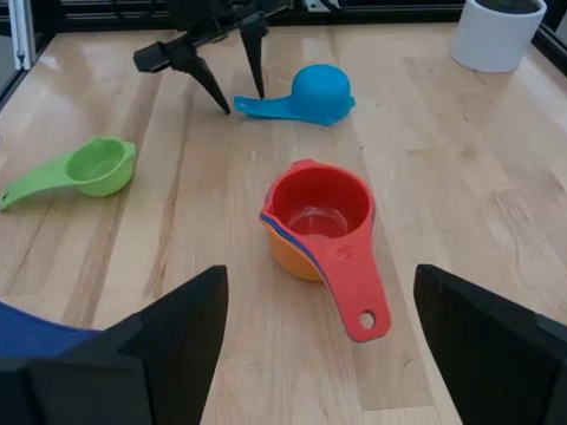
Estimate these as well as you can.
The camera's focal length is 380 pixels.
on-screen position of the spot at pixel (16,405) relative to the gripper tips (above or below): Below.
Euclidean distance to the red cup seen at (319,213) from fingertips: 8.4 in.
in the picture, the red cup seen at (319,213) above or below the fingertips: Above.
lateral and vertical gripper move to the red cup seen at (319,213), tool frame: Right 0.8 in and down 2.2 in.
